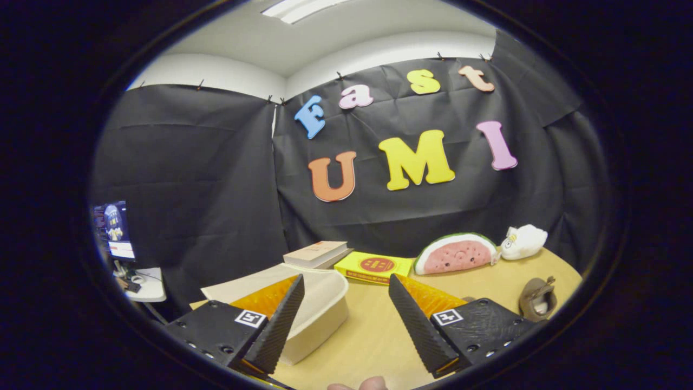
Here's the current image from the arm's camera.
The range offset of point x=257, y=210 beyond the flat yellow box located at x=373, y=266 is 48.1 cm.
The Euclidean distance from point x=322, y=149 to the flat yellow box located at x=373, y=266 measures 86.9 cm.
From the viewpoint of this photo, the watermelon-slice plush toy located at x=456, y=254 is 47.5 cm away.
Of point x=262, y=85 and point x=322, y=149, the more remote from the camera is point x=262, y=85.
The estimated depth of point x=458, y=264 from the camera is 46.4 cm.
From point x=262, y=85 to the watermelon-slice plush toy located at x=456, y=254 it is 234.4 cm.
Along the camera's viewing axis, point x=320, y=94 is 112.6 cm out.
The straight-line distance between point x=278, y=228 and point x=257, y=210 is 19.9 cm.
